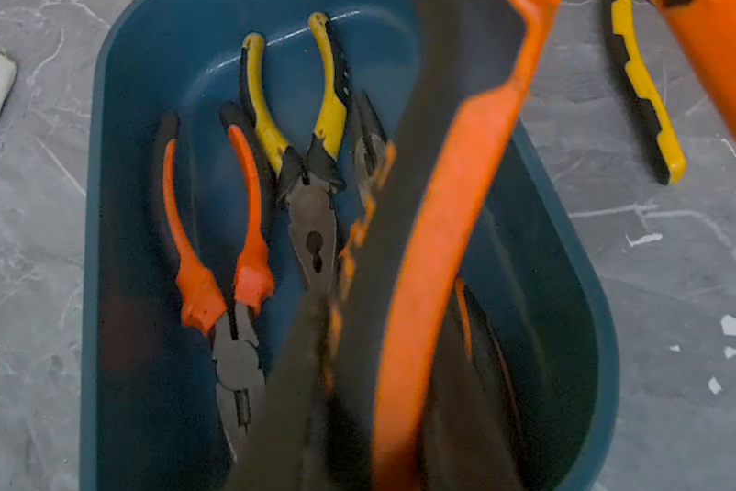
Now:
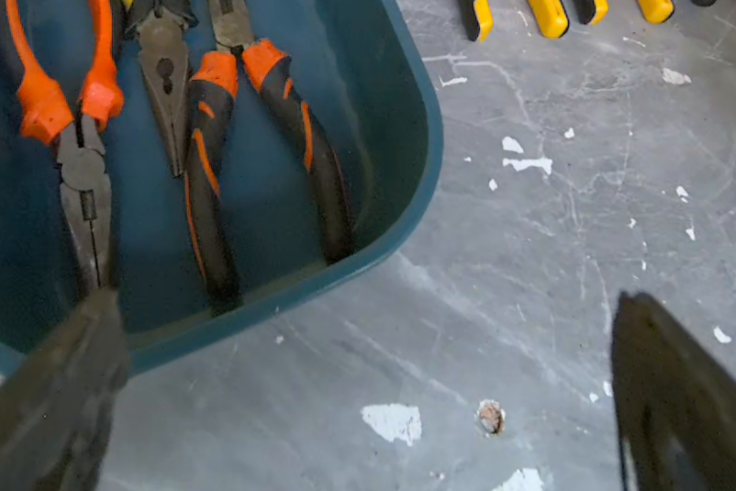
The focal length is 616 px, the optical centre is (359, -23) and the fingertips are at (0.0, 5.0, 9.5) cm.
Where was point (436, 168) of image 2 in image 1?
[613, 384]
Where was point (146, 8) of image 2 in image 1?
[294, 176]
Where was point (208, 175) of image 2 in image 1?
[355, 377]
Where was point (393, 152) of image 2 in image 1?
[568, 342]
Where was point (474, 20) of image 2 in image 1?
[661, 160]
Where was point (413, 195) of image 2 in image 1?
[590, 425]
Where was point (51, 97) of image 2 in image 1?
[205, 287]
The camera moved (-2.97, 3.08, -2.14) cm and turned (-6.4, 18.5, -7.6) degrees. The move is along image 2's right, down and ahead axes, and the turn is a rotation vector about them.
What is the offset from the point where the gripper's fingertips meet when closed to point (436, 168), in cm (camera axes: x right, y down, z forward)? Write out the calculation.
Same point in image 1: (613, 384)
Lens distortion: small
With the camera's turn undone = (613, 384) rotated by (6.4, -18.5, 7.6) degrees = (349, 285)
Parallax in y = 285 - 168 = 117 px
Pixels from centre = 285 - (-23) = 308 px
Depth = (focal length × move down - pixels from centre × move ahead) / parallax = (616 × 3.08 - 308 × (-2.14)) / 117 = (1897.28 - (-659.12)) / 117 = 2556.4 / 117 = 21.8 cm
Right of the camera ≈ 2.7 cm
Down from the camera ≈ 6.4 cm
Offset = (right, down, depth) - fingertips = (2.7, 6.4, 21.8) - (0.0, 5.0, 9.5) = (2.7, 1.4, 12.3) cm
Would closing now pinch that exact spot? no
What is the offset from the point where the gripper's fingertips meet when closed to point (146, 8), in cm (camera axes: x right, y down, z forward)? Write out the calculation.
Same point in image 1: (294, 176)
Lens distortion: small
With the camera's turn undone = (294, 176) rotated by (6.4, -18.5, 7.6) degrees = (60, 93)
Parallax in x = 60 - 146 = -86 px
Pixels from centre = 60 - 359 = -299 px
Depth = (focal length × move right - pixels from centre × move ahead) / parallax = (616 × (-2.97) - (-299) × (-2.14)) / (-86) = (-1829.52 - 639.86) / (-86) = -2469.38 / (-86) = 28.7 cm
Right of the camera = (x - centre x) × depth / focal length = (146 - 359) × 28.7 / 616 = -9.9 cm
Down from the camera = (y - centre y) × depth / focal length = (8 - (-23)) × 28.7 / 616 = 1.4 cm
Offset = (right, down, depth) - fingertips = (-9.9, 1.4, 28.7) - (0.0, 5.0, 9.5) = (-9.9, -3.6, 19.2) cm
Would closing now pinch that exact spot? no
